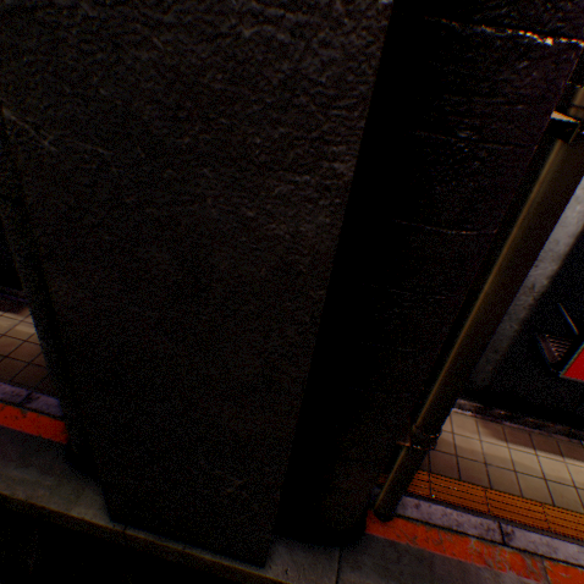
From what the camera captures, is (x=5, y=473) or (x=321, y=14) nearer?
(x=321, y=14)

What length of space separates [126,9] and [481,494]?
5.15 metres

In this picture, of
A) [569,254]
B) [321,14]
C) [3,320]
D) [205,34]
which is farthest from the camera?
[3,320]

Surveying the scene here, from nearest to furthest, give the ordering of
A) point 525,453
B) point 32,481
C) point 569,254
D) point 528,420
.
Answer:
point 32,481
point 569,254
point 525,453
point 528,420

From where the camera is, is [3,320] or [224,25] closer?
[224,25]

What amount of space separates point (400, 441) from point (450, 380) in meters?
0.76

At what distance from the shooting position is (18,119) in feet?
5.48

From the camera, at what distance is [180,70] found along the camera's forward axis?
1441mm

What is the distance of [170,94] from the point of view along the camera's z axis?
4.89 feet

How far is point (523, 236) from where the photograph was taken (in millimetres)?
2254

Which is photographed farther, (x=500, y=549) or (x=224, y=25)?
(x=500, y=549)

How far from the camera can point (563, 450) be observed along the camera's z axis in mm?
5044

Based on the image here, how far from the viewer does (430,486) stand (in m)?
4.34

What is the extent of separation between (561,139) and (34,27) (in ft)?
7.73

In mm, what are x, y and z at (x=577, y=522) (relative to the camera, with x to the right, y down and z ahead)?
(3101, 2513, 4225)

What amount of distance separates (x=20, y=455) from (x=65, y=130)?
3854mm

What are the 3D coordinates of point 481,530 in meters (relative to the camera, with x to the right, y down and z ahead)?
(1.97, 2.48, 4.01)

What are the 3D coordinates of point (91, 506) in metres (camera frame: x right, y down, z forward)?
(-1.94, 2.08, 3.68)

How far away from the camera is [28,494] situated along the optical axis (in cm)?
369

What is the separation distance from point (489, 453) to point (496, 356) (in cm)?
121

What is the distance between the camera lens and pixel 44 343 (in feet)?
10.2

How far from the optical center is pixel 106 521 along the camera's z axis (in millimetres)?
3594

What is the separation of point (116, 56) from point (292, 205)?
0.84 meters
